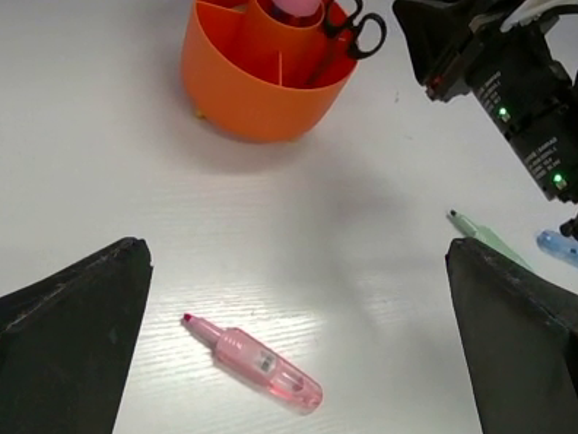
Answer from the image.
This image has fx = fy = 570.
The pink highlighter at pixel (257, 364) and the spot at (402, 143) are 28cm apart.
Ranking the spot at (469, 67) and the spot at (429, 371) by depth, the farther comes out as the spot at (429, 371).
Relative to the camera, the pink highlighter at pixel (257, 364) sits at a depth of 42cm.
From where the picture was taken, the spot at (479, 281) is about 12cm away.
